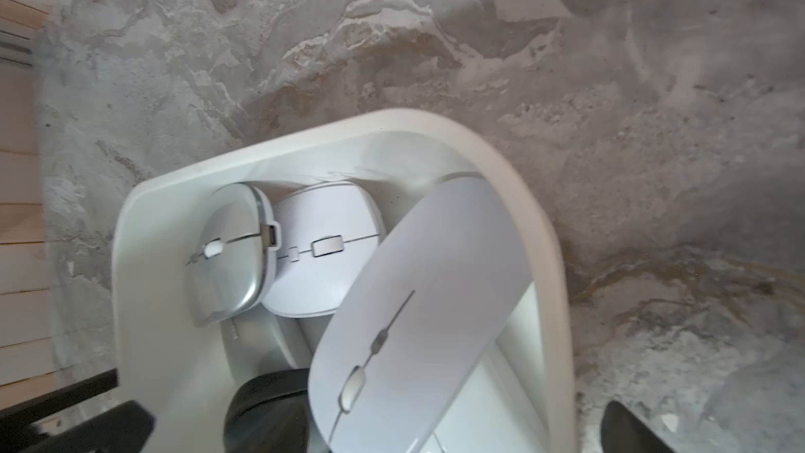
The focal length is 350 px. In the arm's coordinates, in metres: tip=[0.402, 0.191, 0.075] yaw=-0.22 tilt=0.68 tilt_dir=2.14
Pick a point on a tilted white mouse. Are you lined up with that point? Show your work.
Tilted white mouse: at (423, 324)
Where the gripper would land if lowered vertically: (526, 348)
Offset right in the picture ≈ -0.019 m
Offset up in the picture ≈ 0.018 m
Picture right, in the arm's axes = (cos(yaw), sin(yaw)) = (cos(-0.22), sin(-0.22)) = (0.976, -0.218)
Picture up, in the arm's axes = (-sin(yaw), cos(yaw)) = (0.218, 0.976)
Move = offset right × picture right + offset up × picture up = -0.019 × (0.976, -0.218) + 0.018 × (0.218, 0.976) = (-0.015, 0.022) m
New position = tip + move = (0.402, 0.191) + (-0.015, 0.022) = (0.387, 0.213) m
Distance to move = √((-0.015)² + 0.022²) = 0.027 m
Lined up (within 0.02 m)? 0.027 ≥ 0.02, so no
